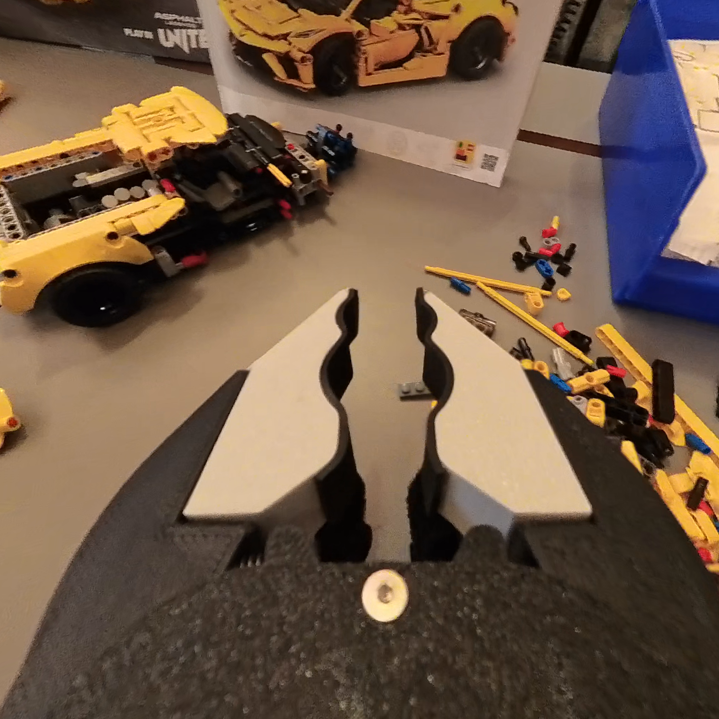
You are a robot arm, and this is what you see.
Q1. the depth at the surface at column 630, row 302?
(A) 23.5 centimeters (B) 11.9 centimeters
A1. (A) 23.5 centimeters

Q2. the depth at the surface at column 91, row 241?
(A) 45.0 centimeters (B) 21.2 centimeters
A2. (B) 21.2 centimeters

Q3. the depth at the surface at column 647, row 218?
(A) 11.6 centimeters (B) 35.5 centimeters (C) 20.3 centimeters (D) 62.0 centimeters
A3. (C) 20.3 centimeters

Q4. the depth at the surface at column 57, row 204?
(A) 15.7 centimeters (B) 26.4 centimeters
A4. (B) 26.4 centimeters

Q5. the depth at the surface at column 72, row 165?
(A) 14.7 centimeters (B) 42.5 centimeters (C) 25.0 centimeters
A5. (C) 25.0 centimeters

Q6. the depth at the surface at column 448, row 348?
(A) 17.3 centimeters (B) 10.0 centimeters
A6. (B) 10.0 centimeters

